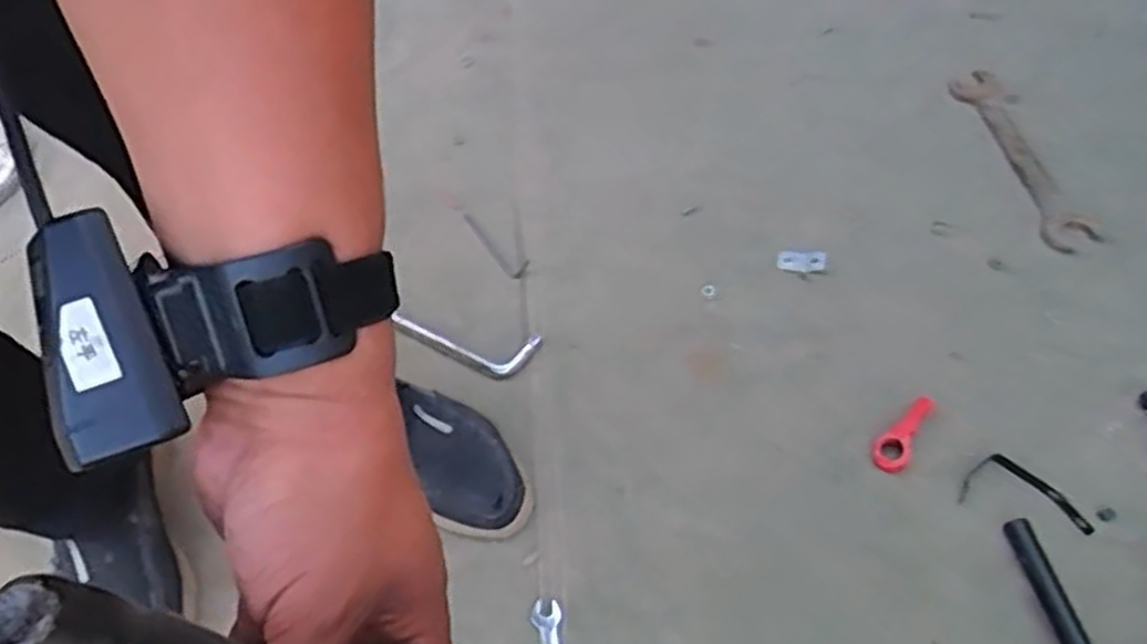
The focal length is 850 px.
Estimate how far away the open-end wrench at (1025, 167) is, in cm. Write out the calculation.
Opposite edges: (961, 79), (1074, 252)
Real size parallel to the image plane ~ 23.1 cm
Size in the image = sqrt((1074 - 961)**2 + (252 - 79)**2) = 207 px
Distance = focal length * real size / size in the image = 850 * 23.1 / 207 = 94.9 cm
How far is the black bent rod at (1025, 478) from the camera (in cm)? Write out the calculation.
Opposite edges: (959, 493), (1094, 528)
Real size parallel to the image plane ~ 12.6 cm
Size in the image = sqrt((1094 - 959)**2 + (528 - 493)**2) = 139 px
Distance = focal length * real size / size in the image = 850 * 12.6 / 139 = 77.1 cm
